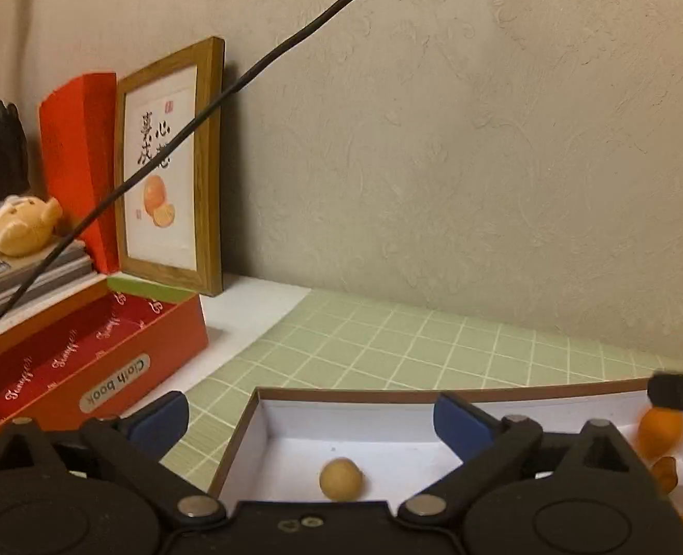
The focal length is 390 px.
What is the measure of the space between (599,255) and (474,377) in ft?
0.628

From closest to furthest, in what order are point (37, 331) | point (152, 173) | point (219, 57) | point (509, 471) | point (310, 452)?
point (509, 471) → point (310, 452) → point (37, 331) → point (219, 57) → point (152, 173)

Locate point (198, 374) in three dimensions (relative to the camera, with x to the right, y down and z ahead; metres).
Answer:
(-0.130, 0.088, 0.328)

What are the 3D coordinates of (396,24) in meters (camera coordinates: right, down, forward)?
(0.063, -0.272, 0.348)

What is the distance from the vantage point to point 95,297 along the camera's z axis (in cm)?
40.2

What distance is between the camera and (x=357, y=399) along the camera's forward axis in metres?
0.236

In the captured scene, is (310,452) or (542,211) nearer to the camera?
(310,452)

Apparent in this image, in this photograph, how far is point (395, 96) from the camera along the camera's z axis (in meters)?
0.381

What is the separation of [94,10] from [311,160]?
0.652 meters

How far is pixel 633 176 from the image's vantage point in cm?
29.1

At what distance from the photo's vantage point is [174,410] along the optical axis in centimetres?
11.5

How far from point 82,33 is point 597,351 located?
1056 mm

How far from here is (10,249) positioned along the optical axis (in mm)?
511

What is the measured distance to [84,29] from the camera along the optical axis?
0.574 metres

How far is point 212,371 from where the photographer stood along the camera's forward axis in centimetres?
33.3

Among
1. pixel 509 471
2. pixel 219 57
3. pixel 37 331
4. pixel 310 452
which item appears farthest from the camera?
pixel 219 57

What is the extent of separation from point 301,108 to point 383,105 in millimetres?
105

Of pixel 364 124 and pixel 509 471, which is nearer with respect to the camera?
pixel 509 471

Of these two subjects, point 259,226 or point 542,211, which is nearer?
point 542,211

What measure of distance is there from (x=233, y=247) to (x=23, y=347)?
334 millimetres

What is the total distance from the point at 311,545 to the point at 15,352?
0.427m

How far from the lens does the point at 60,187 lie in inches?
23.29

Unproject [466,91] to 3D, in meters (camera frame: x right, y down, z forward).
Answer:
(0.128, -0.188, 0.346)
